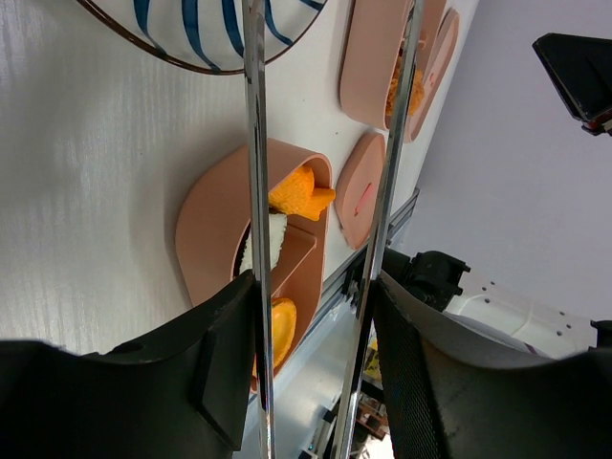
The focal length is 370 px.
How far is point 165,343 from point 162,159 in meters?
0.111

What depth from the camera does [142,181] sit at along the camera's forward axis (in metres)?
0.162

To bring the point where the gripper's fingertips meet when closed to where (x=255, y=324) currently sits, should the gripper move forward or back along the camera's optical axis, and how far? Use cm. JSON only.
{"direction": "back", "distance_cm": 2.0}

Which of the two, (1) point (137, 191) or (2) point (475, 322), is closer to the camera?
(1) point (137, 191)

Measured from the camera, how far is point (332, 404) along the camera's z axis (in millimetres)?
1008

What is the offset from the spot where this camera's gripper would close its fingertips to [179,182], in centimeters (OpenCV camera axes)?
(-6.5, -4.3, 3.3)

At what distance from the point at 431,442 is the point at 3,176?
0.138m

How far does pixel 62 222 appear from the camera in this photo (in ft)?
0.450

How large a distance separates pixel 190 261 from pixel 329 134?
7.01 inches

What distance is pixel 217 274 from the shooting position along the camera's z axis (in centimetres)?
18.1

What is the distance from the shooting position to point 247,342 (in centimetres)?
12.0

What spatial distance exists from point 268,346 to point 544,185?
80.4 cm

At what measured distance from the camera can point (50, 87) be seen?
0.380 feet

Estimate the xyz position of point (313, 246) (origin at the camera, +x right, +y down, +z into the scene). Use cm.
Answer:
(0.2, 1.2, 27.9)

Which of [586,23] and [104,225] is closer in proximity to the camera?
[104,225]

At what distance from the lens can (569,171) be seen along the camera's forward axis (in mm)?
725

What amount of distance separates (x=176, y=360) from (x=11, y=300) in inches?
4.22

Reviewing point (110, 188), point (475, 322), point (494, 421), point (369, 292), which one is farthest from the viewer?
point (475, 322)

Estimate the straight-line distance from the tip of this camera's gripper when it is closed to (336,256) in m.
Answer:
0.335

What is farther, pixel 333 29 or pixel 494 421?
pixel 333 29

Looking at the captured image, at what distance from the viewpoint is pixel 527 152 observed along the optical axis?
29.40 inches

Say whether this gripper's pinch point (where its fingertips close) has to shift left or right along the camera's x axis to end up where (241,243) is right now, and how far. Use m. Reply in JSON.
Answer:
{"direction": "left", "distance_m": 0.040}

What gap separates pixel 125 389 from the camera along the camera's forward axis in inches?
1.96

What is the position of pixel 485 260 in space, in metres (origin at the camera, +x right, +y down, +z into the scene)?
(0.411, 0.072, 0.877)

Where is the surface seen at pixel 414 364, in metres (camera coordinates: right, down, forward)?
(0.023, 0.030, 0.082)

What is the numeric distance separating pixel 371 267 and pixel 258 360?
0.051 meters

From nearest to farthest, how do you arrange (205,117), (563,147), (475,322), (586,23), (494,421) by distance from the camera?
(494,421) < (205,117) < (475,322) < (586,23) < (563,147)
